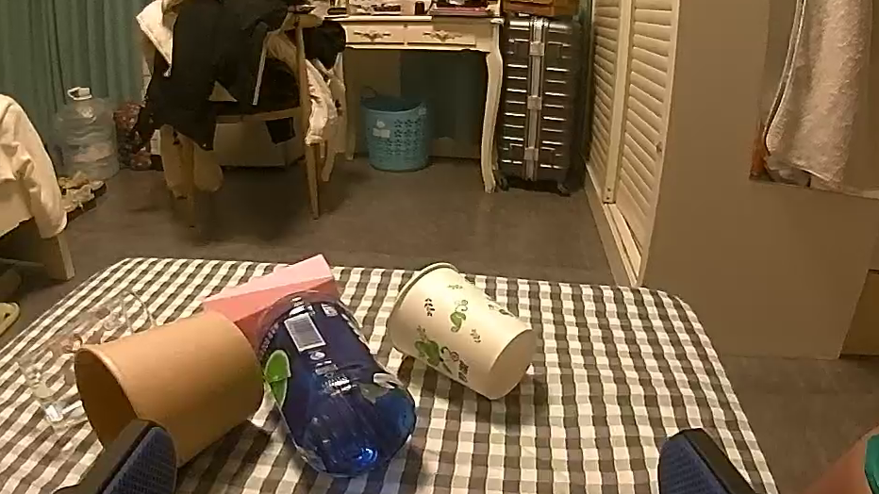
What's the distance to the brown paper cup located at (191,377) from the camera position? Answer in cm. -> Approx. 28.6 cm
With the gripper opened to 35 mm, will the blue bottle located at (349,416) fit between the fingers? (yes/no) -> No
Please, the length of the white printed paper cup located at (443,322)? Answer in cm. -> Approx. 9.4 cm
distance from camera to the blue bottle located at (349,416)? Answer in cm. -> Approx. 28.5 cm
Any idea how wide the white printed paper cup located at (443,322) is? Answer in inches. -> Approx. 2.2 in
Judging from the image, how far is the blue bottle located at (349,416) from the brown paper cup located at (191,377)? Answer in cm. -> Approx. 8.6 cm
